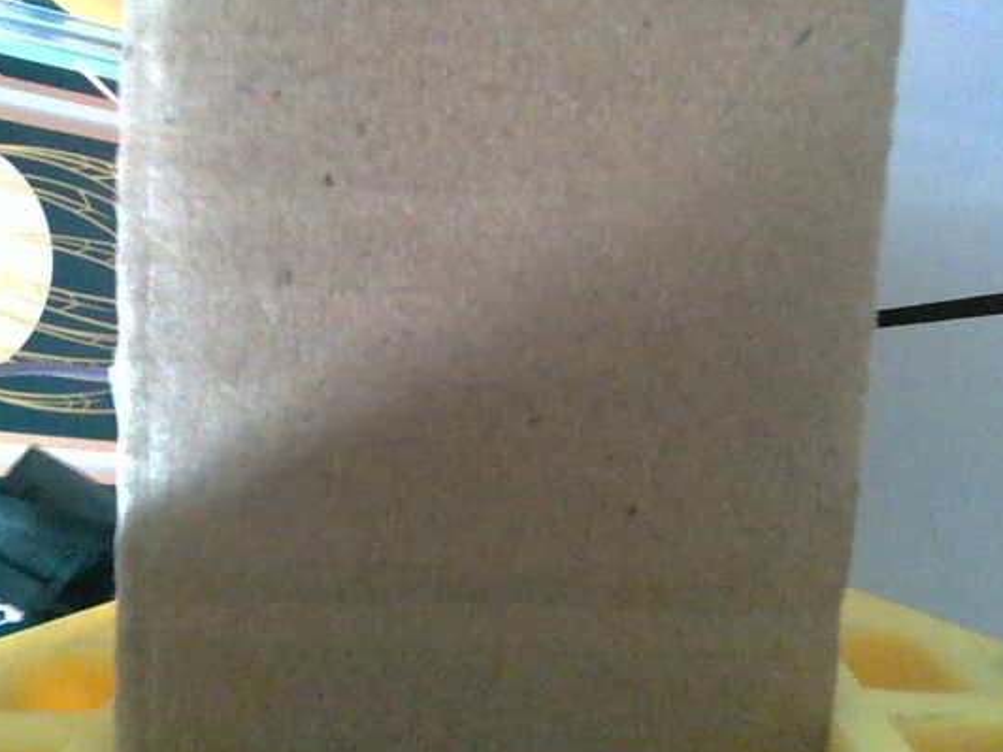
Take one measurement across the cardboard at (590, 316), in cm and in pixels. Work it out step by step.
Real size ≈ 6.0 cm
Opposite edges: (123, 316), (871, 316)
Size in the image = 871 - 123 = 748 px
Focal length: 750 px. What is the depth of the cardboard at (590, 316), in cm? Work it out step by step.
Distance = focal length · real size / size in the image = 750 · 6.0 / 748 = 6.0 cm
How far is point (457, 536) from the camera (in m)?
0.06
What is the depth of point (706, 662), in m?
0.06
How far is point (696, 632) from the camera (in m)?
0.06
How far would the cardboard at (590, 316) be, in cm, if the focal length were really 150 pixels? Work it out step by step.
Distance = focal length · real size / size in the image = 150 · 6.0 / 748 = 1.2 cm
